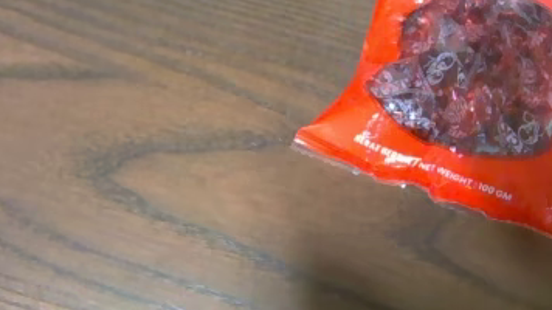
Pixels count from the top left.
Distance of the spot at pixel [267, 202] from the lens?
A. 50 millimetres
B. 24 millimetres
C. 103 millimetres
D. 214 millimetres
D

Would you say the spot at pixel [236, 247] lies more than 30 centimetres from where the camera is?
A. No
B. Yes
A

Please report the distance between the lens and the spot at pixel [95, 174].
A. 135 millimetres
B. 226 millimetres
B

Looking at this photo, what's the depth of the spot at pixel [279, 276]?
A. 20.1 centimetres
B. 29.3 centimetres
A

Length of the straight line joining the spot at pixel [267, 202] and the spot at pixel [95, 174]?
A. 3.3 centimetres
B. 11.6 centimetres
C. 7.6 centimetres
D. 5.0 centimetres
C

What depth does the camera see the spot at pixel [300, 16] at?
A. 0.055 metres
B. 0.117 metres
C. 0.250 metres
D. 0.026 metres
C

